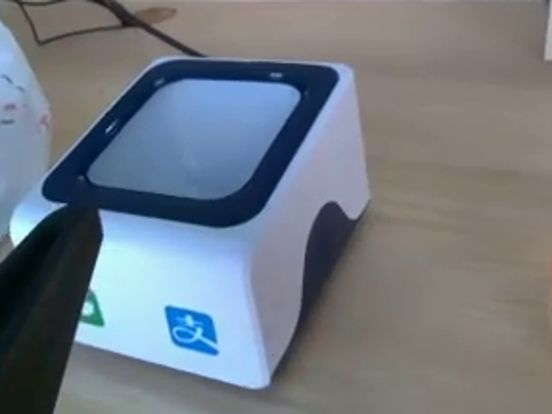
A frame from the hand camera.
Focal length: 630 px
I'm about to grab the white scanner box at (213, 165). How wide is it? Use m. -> 0.109 m.
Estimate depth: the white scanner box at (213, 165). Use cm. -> 23.0 cm.
